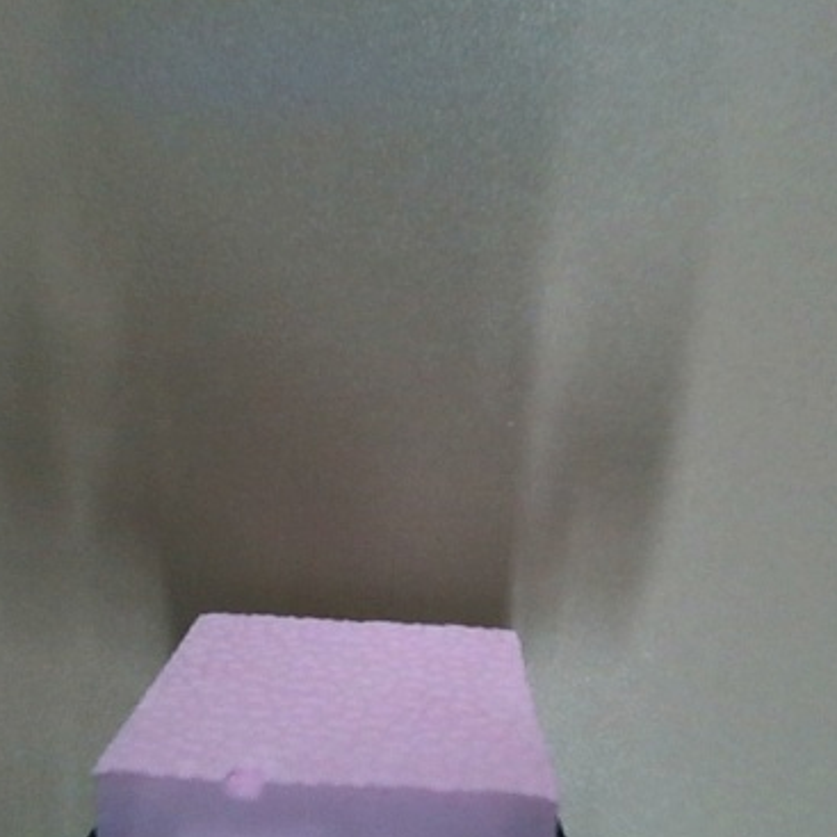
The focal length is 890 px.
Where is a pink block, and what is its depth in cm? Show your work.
Location: (327, 794)
Endpoints: (99, 824), (555, 824)
Size in pixels = 555 - 99 = 456 px
Actual size: about 5.9 cm
Depth = focal length * actual size / size in pixels = 890 * 5.9 / 456 = 11.5 cm
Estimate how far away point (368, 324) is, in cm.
16.5
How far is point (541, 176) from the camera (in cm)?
15.9
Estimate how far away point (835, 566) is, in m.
0.174
